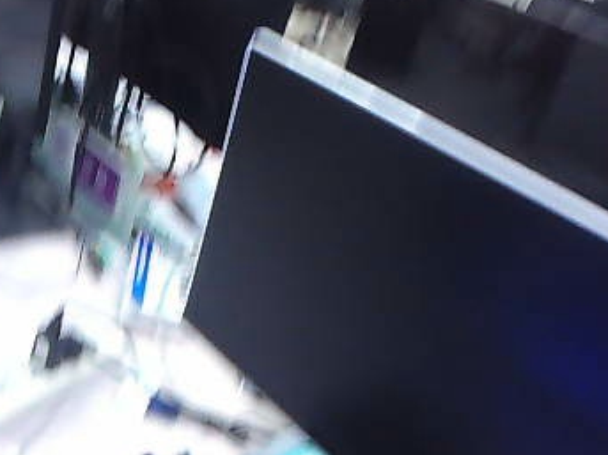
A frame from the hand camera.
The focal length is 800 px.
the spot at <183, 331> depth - 43 in.
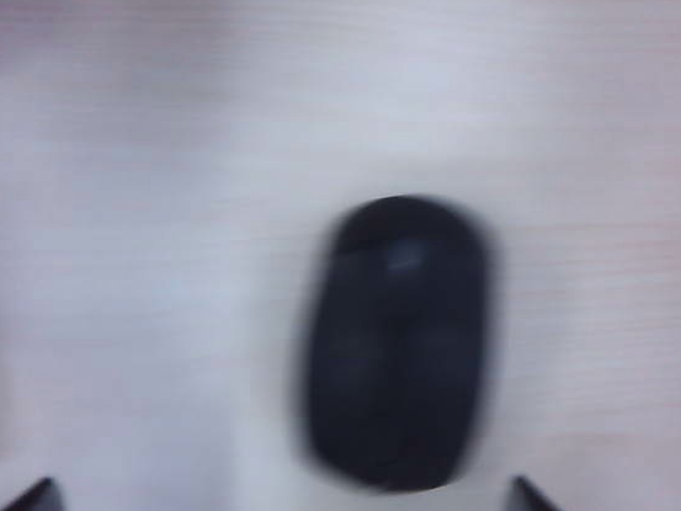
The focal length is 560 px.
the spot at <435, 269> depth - 7 in.
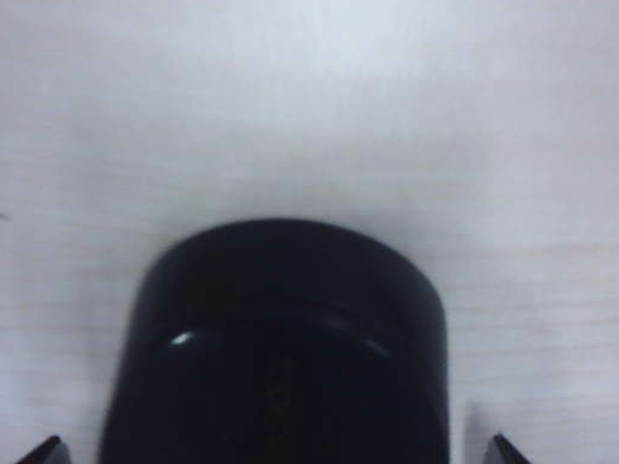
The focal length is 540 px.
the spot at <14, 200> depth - 5 in.
